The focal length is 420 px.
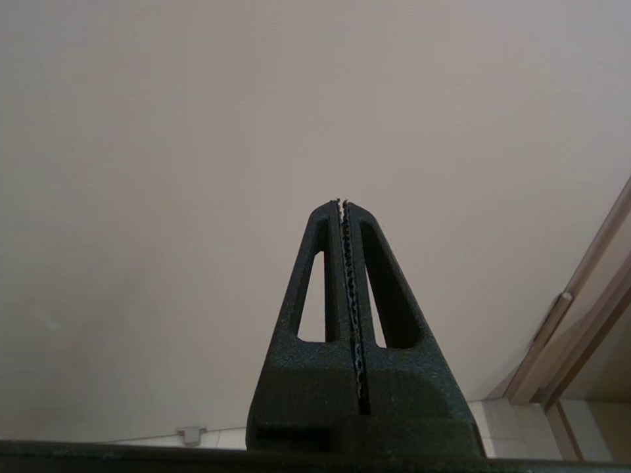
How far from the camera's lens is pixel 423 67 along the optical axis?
37.1cm

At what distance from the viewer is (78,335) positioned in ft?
1.846

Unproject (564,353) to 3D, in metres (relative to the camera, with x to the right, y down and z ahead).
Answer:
(0.408, 0.192, 0.706)

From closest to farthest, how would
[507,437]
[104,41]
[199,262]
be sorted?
1. [104,41]
2. [199,262]
3. [507,437]

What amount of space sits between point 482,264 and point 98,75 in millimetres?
474

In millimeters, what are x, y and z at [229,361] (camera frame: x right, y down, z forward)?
(-133, 193, 647)

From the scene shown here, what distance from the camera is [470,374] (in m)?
0.737

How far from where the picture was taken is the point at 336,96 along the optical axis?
1.240 ft

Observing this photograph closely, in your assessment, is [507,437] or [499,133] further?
[507,437]

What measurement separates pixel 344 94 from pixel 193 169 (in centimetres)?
15.9

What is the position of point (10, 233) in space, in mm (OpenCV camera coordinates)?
(-325, -3, 437)

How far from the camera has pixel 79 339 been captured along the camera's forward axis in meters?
0.570

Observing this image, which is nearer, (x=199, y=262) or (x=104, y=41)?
(x=104, y=41)

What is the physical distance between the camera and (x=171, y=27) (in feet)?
1.071

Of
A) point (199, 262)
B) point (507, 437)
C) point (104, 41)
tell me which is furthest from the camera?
point (507, 437)

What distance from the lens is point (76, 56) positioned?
0.332 meters

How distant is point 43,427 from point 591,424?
0.968 m

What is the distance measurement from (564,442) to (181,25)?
2.794ft

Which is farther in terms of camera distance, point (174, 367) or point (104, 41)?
point (174, 367)

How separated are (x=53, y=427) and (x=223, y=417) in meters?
0.296

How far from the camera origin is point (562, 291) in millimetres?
608

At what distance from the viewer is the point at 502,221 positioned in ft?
1.647
